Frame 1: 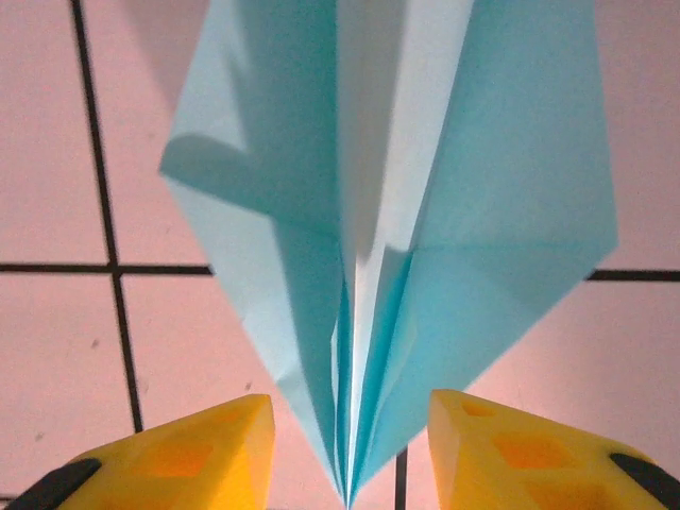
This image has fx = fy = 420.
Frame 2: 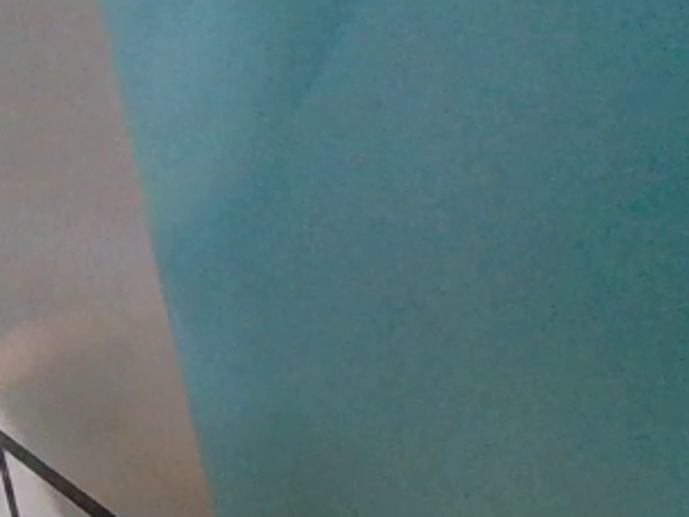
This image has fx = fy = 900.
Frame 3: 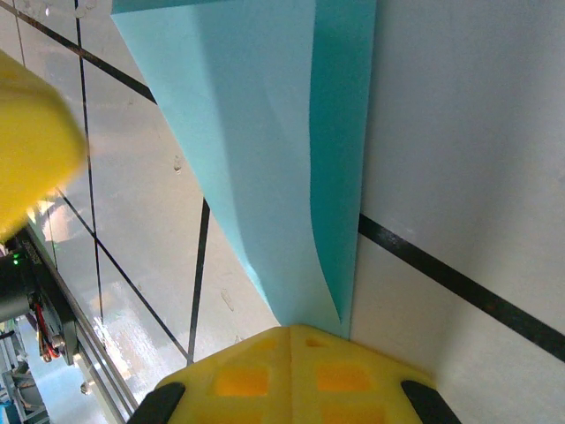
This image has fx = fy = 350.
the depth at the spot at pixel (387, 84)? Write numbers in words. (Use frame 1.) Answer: eleven centimetres
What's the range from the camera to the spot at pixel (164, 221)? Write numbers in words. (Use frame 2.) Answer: ten centimetres
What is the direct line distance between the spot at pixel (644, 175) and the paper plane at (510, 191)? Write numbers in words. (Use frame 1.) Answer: four centimetres
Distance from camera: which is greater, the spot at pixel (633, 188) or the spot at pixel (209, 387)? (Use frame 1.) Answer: the spot at pixel (209, 387)
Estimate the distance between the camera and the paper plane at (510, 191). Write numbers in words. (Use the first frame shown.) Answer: thirteen centimetres
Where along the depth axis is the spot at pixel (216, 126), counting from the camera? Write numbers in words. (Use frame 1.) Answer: thirteen centimetres
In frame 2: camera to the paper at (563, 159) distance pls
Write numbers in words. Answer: six centimetres
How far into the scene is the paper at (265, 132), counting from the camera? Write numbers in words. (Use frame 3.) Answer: eight centimetres
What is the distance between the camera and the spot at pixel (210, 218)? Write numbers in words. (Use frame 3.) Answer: eleven centimetres
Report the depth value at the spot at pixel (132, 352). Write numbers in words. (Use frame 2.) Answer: eleven centimetres
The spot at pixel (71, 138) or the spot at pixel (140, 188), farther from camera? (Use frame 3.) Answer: the spot at pixel (140, 188)
